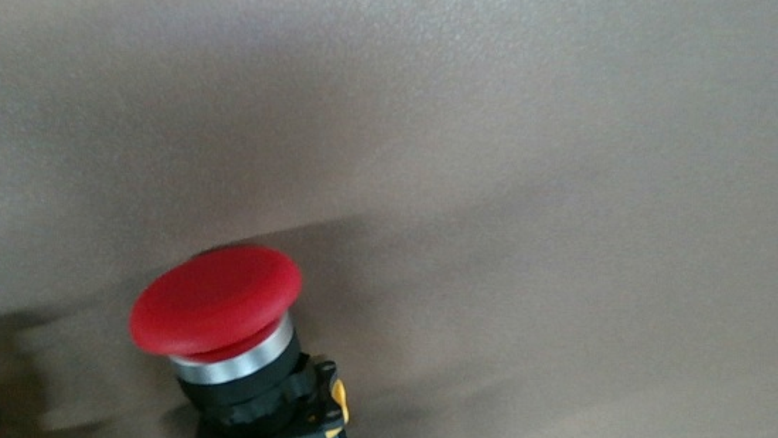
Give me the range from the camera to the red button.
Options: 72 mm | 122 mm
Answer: 122 mm
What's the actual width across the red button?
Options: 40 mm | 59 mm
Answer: 40 mm
